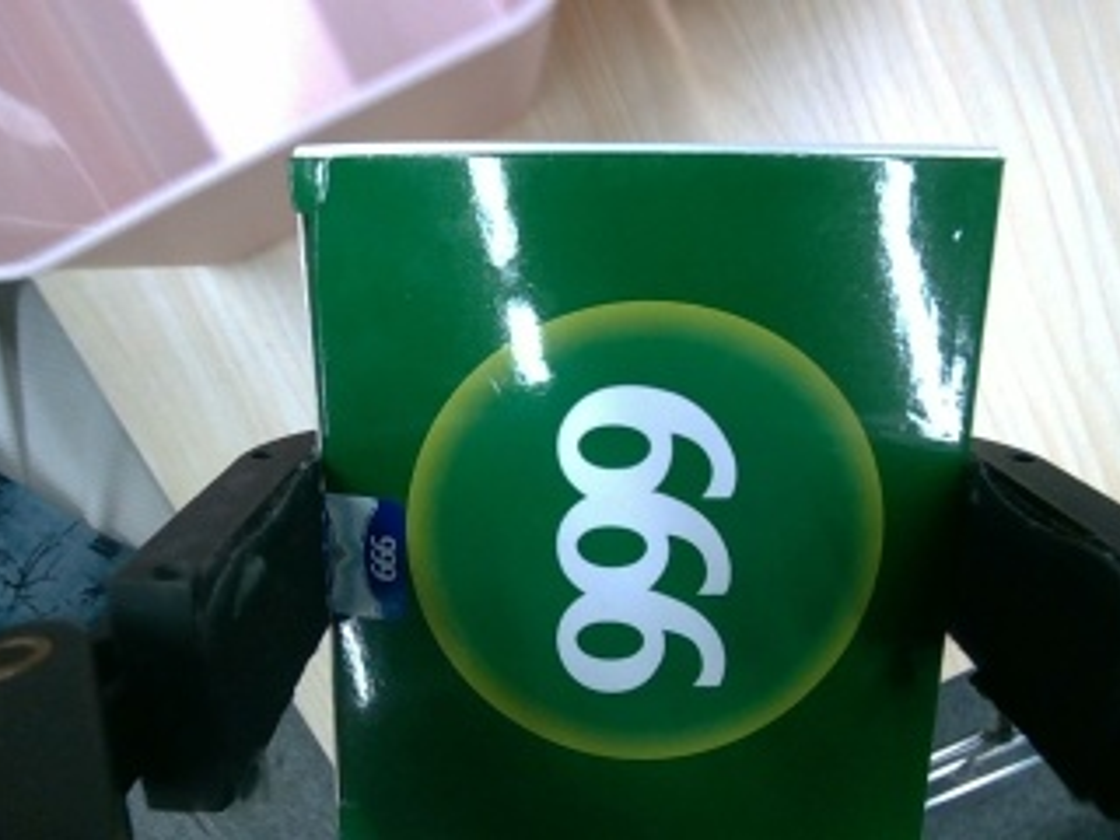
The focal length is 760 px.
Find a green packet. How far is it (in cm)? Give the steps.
Location: (649, 337)
Edge pixels: (330, 493), (957, 493)
Span in pixels = 957 - 330 = 627 px
Actual span ≈ 7.0 cm
Distance = focal length · actual span / span in pixels = 760 · 7.0 / 627 = 8.5 cm
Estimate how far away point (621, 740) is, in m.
0.090
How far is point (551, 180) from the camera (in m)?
0.077
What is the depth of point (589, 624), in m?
0.087
